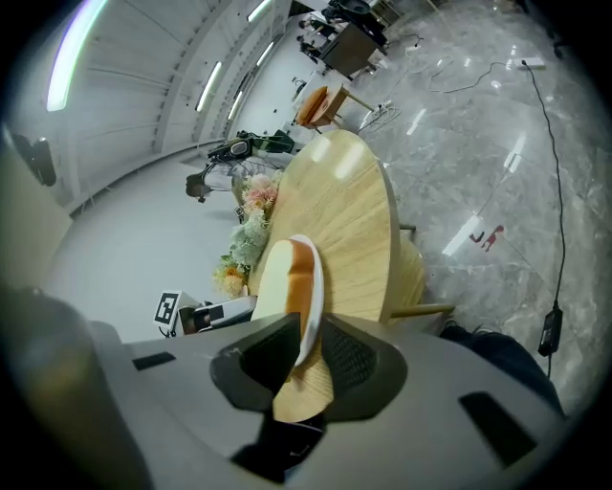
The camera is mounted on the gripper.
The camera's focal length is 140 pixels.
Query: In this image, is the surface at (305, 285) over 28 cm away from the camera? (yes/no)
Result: no
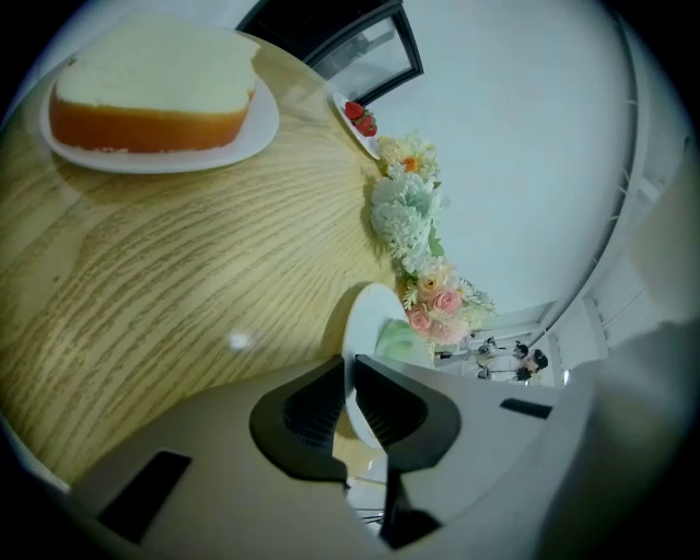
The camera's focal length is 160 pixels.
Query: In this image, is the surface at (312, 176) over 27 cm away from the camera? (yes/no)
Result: no
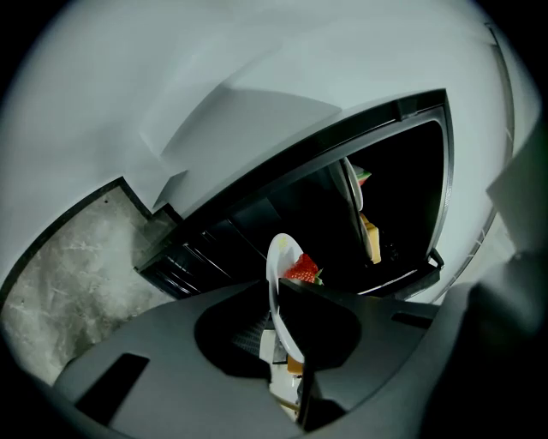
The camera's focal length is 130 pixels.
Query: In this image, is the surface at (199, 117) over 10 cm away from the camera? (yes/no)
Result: yes
